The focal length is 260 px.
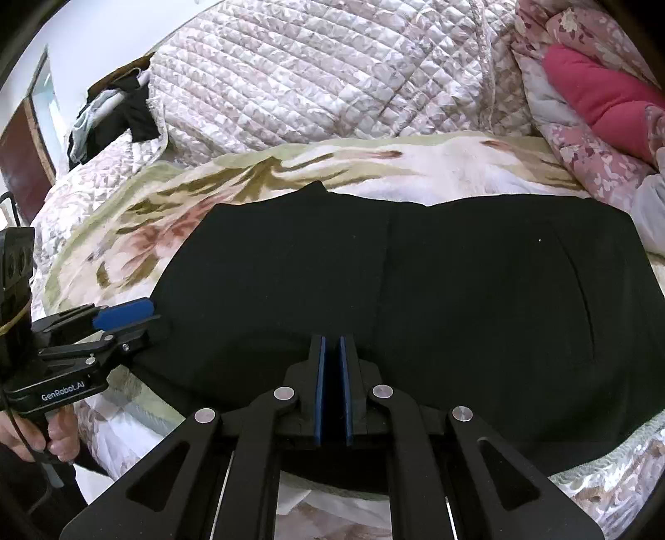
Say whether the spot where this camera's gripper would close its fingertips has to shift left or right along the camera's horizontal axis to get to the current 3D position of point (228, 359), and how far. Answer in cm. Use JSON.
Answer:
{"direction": "left", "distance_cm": 5.7}

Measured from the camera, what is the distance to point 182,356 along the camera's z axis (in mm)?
137

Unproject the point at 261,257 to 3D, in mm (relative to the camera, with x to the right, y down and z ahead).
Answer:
(-50, -15, 181)

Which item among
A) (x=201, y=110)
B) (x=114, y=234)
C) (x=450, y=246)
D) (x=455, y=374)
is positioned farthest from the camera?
(x=201, y=110)

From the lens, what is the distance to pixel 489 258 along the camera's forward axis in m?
0.121

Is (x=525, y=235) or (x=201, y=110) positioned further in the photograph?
(x=201, y=110)

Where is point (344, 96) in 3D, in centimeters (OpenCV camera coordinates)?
(2.6, -33.3, 38.3)

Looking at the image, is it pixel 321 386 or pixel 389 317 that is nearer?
pixel 321 386

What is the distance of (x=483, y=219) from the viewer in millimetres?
146

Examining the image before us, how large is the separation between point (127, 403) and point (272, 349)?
0.127 metres

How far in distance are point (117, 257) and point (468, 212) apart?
1.476 feet

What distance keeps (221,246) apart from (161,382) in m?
0.122

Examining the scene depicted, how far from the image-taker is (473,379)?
0.293ft

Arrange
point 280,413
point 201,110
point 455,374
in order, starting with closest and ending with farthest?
point 280,413, point 455,374, point 201,110

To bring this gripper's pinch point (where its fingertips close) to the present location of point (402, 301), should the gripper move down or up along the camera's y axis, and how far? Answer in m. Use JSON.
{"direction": "up", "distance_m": 0.024}

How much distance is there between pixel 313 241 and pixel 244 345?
86 millimetres

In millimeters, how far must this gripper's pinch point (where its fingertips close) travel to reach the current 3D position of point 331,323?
13

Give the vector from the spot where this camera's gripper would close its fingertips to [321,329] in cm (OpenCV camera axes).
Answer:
(-0.5, -1.1, -0.1)

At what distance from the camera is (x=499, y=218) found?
0.141m

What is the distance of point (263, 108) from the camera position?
433 millimetres

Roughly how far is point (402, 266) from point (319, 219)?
0.273 feet

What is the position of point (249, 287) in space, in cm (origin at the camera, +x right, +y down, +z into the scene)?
(-5.3, 0.6, 16.2)

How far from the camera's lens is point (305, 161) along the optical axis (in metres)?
0.358

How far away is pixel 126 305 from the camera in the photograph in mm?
160

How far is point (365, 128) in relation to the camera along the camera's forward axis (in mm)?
423

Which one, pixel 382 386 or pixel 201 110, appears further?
pixel 201 110

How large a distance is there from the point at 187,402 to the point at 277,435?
3.61 inches
